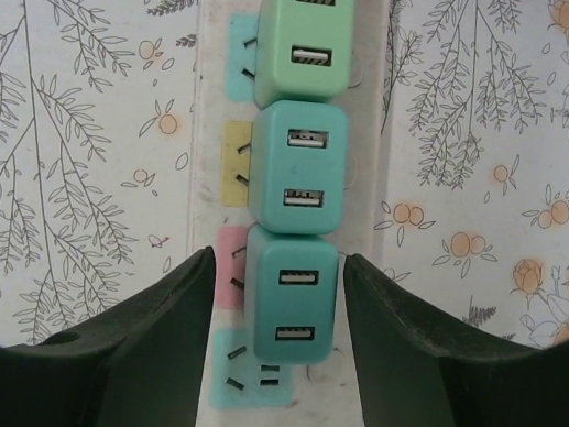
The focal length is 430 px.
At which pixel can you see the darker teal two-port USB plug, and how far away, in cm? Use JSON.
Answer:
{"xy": [291, 296], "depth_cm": 13.3}

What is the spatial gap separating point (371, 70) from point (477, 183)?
90 mm

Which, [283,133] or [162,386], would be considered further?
[283,133]

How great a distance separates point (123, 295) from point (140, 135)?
0.073 metres

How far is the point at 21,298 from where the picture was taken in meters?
0.191

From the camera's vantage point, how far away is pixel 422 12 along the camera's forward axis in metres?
0.211

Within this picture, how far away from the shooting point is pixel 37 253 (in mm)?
191

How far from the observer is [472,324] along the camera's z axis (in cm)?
23.0

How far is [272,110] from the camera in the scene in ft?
0.420

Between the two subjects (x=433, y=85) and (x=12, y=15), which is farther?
(x=433, y=85)

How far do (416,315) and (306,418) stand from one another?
0.388 feet

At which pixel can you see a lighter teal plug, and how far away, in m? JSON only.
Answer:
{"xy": [298, 170], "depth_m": 0.130}

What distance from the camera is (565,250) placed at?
0.236m

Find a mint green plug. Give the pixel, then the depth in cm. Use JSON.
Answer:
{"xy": [307, 32], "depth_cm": 12.7}

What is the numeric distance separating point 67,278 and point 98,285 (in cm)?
1.4

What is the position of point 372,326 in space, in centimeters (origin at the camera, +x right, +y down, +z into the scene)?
(2.0, 2.6, 10.0)

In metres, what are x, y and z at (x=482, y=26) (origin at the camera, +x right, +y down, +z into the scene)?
(0.101, -0.095, 0.217)

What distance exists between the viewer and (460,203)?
0.223 metres

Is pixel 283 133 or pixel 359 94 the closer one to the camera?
pixel 283 133

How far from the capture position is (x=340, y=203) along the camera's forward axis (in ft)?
0.438

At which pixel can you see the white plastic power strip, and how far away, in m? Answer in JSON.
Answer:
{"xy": [375, 164], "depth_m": 0.182}
